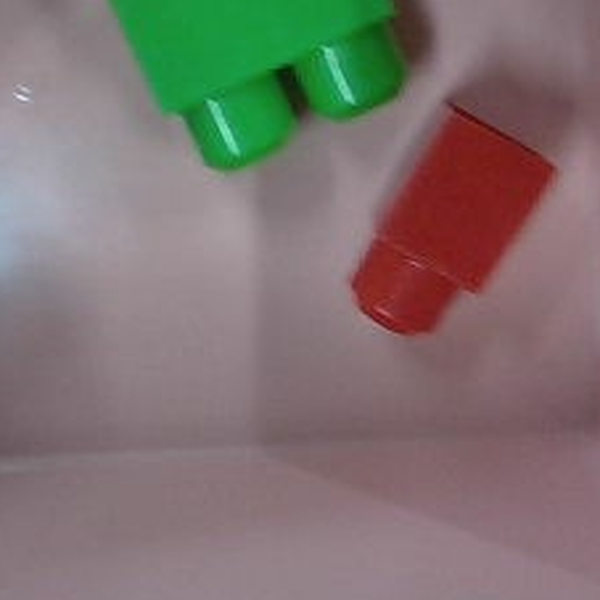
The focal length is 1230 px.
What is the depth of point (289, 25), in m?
0.29
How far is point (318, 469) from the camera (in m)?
0.33
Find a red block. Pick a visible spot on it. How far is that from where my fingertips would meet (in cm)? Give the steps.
Where the fingertips would meet: pixel (341, 588), depth ≈ 16.0 cm
Red block: pixel (477, 183), depth ≈ 30.7 cm
Forward = object depth - fingertip depth = 30.7 - 16.0 = 14.7 cm
Right of the fingertips ≈ 4.5 cm
Down from the fingertips ≈ -4.8 cm
Straight-line distance = √(forward² + right² + down²) = √(14.7² + 4.5² + (-4.8)²) = 16.1 cm
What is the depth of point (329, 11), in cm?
29.4
